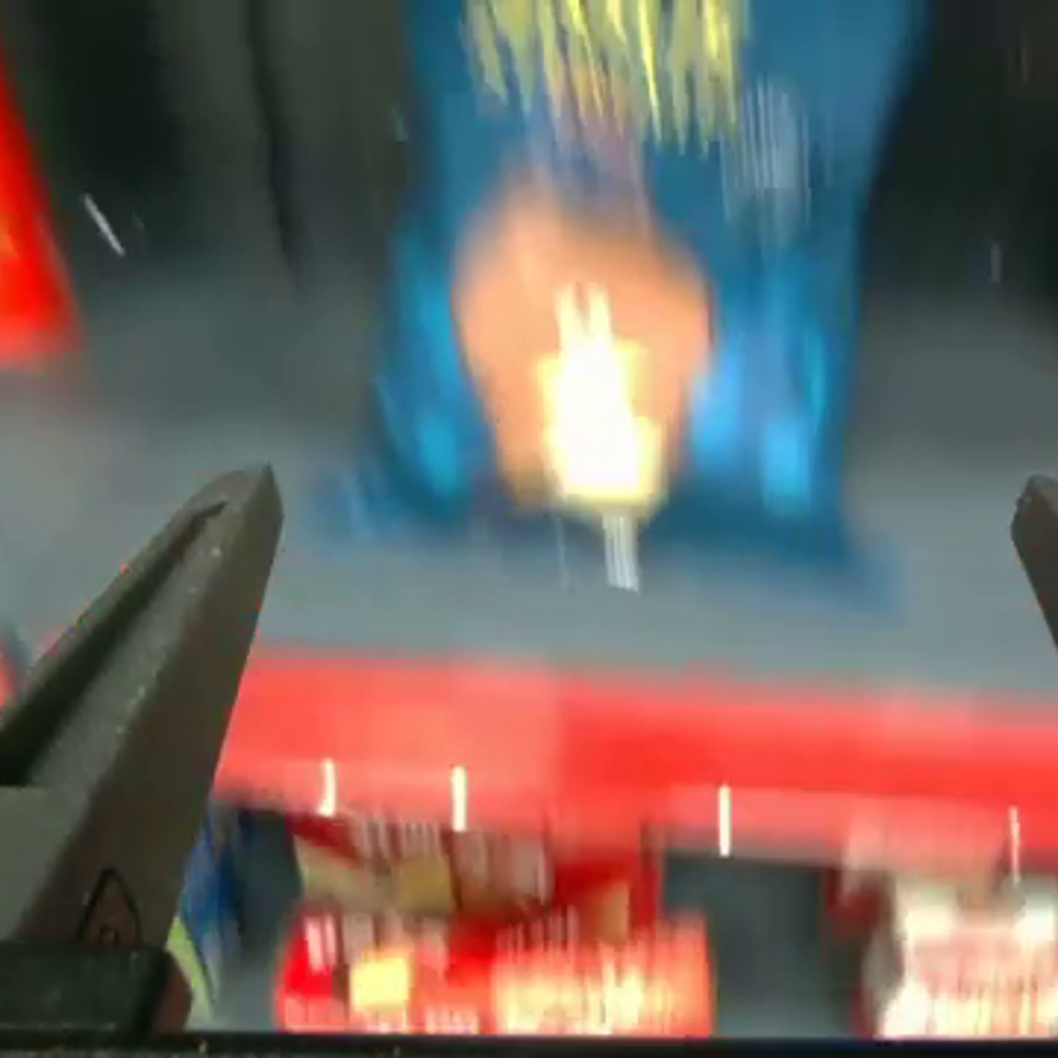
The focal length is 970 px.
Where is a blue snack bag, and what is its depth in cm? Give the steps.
Location: (612, 380)
Edges: (394, 257), (853, 301)
Span in the image = sqrt((853 - 394)**2 + (301 - 257)**2) = 461 px
Physical span ~ 15.4 cm
Depth = focal length * physical span / span in the image = 970 * 15.4 / 461 = 32.4 cm
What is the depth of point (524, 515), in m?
0.332
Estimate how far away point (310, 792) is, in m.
0.308
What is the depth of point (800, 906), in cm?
64.2
